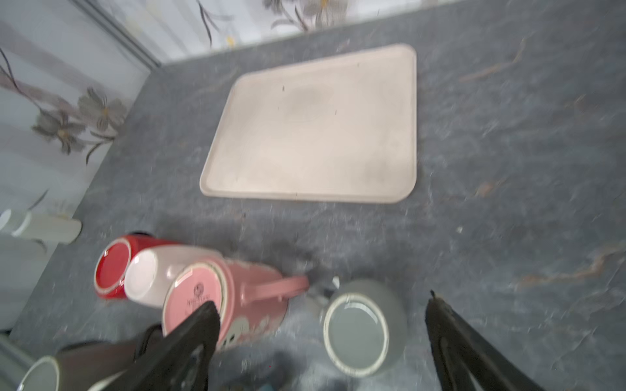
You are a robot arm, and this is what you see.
Operator: What's the range from the camera to the spot at pixel x=439, y=57, in millimeters?
Robot: 364 mm
Operator: Distance of the small matte grey ceramic mug located at x=362, y=331 from camera < 90 mm? Yes or no?
Robot: no
Operator: please estimate depth for the spot at pixel x=304, y=330
[millimeters]
Robot: 282 mm
Operator: closer one? the spot at pixel x=447, y=302 / the spot at pixel x=276, y=24
Robot: the spot at pixel x=447, y=302
Operator: How far are the spot at pixel x=224, y=95 and the spot at pixel x=447, y=302 from each other, in millimeters?
Robot: 557 mm
Operator: Please report the distance between the lens and the spot at pixel x=224, y=95. [millimeters]
Robot: 516 mm
Operator: The spot at pixel x=198, y=282 and the spot at pixel x=138, y=209: how much farther off is the second one, in millimeters?
Robot: 249 mm
